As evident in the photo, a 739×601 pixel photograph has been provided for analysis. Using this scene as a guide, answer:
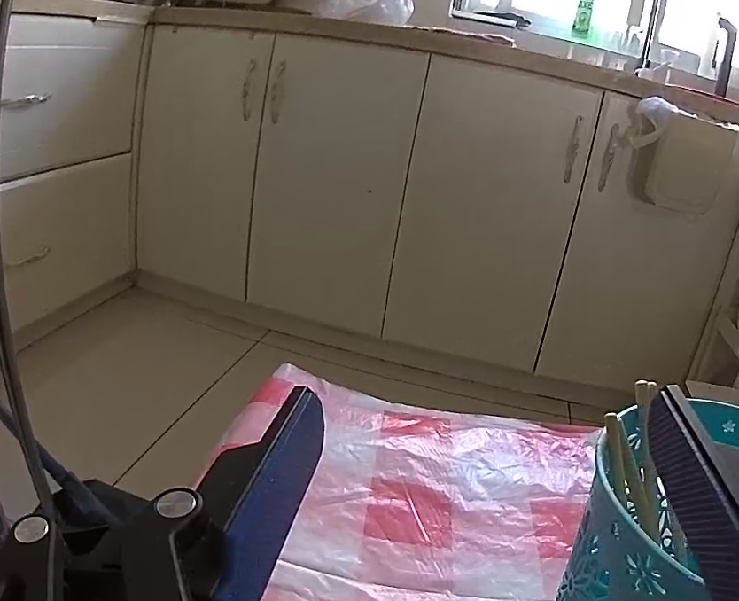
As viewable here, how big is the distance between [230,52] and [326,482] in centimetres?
112.3

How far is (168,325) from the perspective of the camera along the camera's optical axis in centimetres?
138.5

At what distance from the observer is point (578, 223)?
109.5 cm

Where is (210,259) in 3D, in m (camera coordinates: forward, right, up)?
(1.408, -0.426, 0.101)

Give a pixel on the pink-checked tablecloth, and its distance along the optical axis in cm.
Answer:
(416,528), 33.7 cm

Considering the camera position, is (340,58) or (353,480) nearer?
(353,480)

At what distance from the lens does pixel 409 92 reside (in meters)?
1.104

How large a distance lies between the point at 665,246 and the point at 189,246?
3.882 ft

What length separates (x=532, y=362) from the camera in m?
1.251

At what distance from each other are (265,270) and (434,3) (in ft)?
3.156

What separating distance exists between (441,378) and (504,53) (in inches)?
30.61

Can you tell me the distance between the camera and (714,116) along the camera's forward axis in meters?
0.916

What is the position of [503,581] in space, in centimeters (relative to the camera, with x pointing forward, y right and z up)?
(30.0, 7.5, -17.7)

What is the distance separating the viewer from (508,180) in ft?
3.636

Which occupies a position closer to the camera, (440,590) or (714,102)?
(440,590)

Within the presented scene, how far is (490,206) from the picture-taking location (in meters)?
1.142

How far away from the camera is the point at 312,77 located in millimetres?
1152
